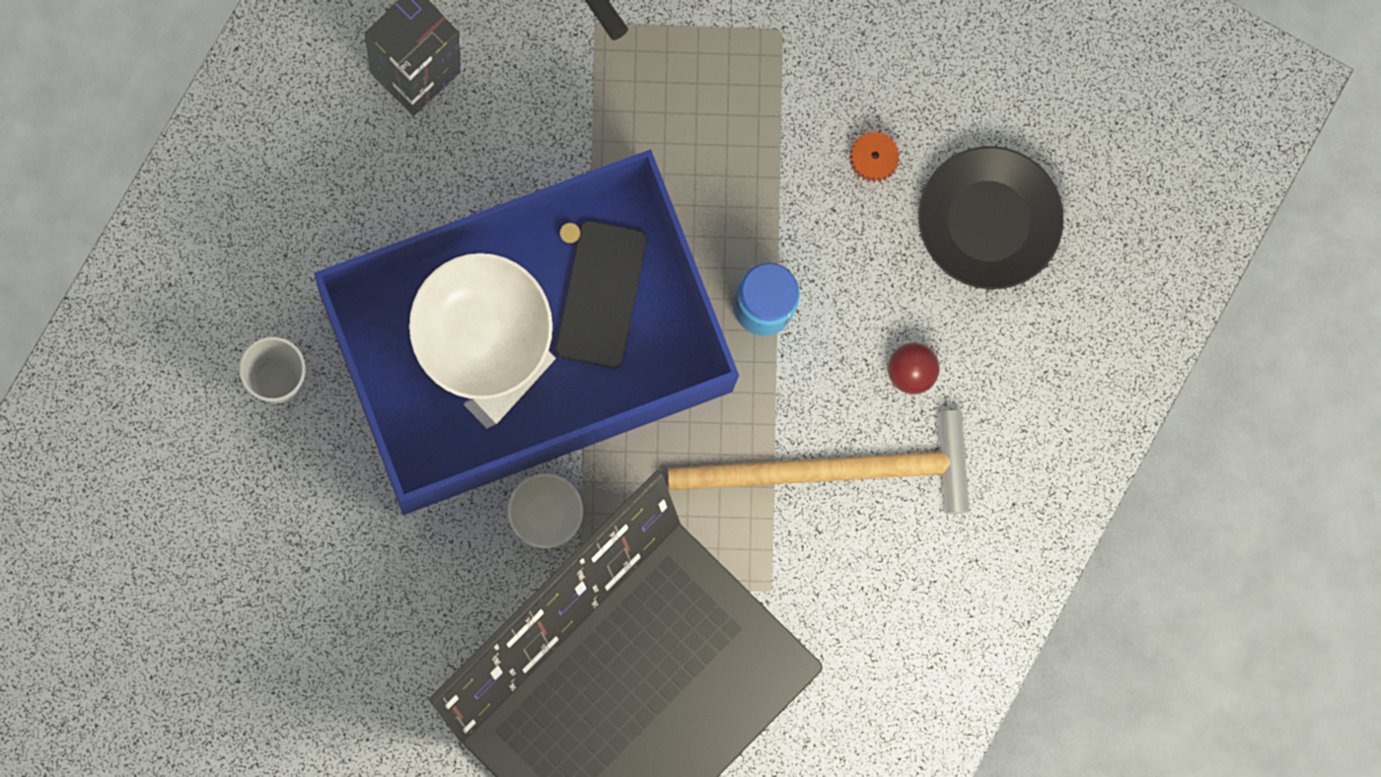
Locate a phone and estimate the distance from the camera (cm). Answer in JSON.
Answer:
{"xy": [601, 294], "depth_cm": 421.5}

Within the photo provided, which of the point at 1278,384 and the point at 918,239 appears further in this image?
the point at 1278,384

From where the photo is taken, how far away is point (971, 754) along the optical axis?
417.3cm

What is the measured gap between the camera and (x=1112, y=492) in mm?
4223

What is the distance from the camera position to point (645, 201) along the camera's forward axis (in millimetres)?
4241

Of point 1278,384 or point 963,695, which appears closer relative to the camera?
point 963,695

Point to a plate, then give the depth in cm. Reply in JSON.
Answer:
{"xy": [990, 217], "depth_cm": 425.8}

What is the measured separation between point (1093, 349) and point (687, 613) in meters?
0.532

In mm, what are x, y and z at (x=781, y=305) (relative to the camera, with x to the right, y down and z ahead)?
(97, -89, 4134)

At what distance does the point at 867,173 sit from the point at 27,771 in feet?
3.633

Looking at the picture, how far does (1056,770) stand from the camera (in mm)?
5057

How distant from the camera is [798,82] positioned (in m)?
4.274

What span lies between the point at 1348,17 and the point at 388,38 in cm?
167.7

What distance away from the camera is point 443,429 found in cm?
419.2

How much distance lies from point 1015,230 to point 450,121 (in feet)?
2.062

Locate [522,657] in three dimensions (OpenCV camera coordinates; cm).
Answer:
(-17.6, 28.1, 407.1)

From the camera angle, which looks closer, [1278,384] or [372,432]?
[372,432]

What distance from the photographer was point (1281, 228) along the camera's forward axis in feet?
16.995

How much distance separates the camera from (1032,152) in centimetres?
427.5
